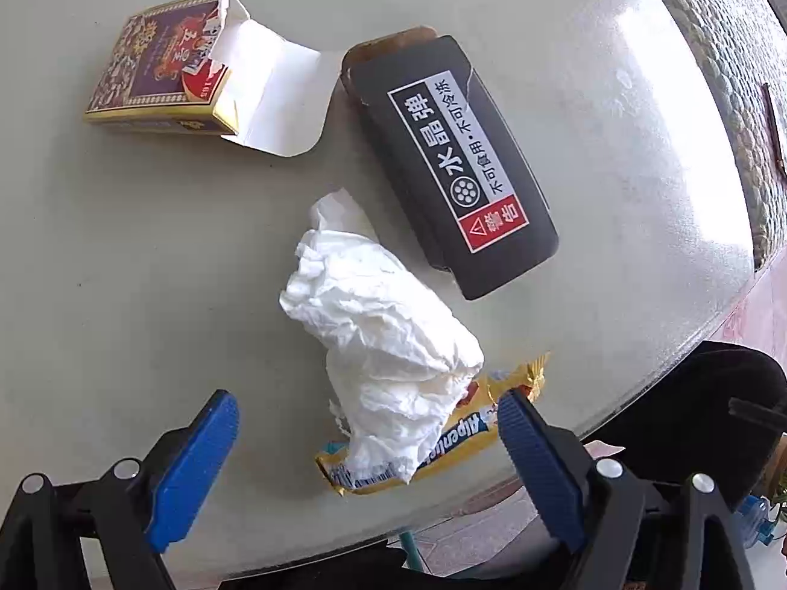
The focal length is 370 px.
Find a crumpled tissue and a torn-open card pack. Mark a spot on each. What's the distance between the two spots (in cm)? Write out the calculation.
Crumpled tissue: at (384, 334), depth ~ 11.3 cm
Torn-open card pack: at (161, 69), depth ~ 10.5 cm
Difference in the image plane ~ 12.8 cm
Depth difference = 11.3 - 10.5 = 0.8 cm
Distance = sqrt(difference in the image plane**2 + depth difference**2) = sqrt(12.8**2 + 0.8**2) = 12.8 cm
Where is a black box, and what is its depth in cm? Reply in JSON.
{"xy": [450, 165], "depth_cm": 12.7}
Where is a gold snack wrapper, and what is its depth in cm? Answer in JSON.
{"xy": [456, 430], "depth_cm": 13.7}
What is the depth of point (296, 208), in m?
0.150
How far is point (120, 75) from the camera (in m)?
0.111
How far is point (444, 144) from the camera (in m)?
0.127
